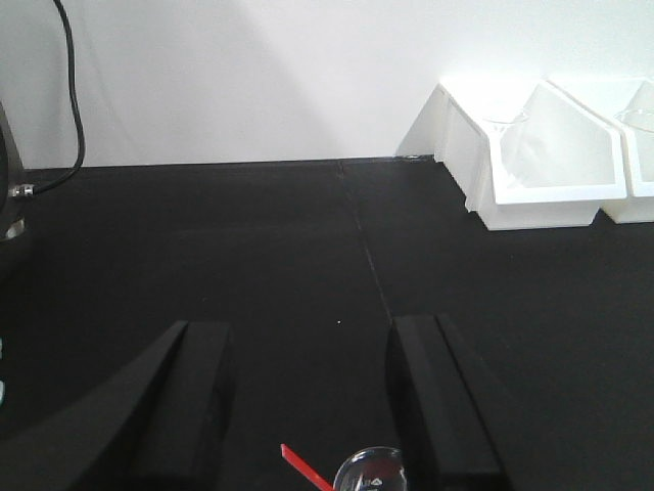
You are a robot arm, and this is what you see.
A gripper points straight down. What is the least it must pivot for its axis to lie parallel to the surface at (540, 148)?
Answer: 16°
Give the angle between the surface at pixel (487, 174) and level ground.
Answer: 86°
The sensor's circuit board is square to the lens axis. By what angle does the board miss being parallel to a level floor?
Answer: 53°
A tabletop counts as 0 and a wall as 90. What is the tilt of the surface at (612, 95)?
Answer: 75°
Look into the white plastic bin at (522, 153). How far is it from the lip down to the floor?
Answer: 107 millimetres
